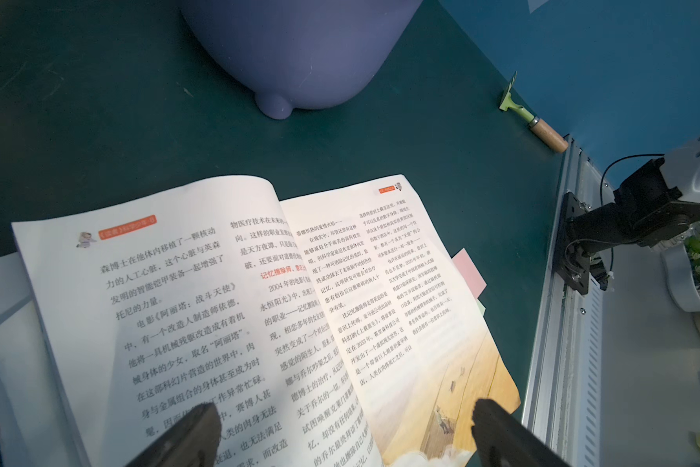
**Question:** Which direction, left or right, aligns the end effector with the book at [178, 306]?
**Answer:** left

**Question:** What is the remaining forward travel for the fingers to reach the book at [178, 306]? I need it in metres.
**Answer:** around 0.059m

